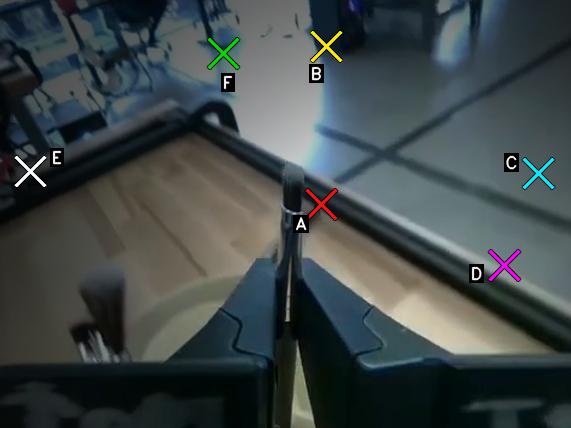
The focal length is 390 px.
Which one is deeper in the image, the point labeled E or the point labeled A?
the point labeled E

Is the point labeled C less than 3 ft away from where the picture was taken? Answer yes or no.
no

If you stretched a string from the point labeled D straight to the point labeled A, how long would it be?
3.9 ft

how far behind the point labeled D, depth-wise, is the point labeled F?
8.6 ft

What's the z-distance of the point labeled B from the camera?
10.9 ft

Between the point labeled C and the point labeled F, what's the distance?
10.5 ft

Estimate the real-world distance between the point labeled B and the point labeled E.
10.3 ft

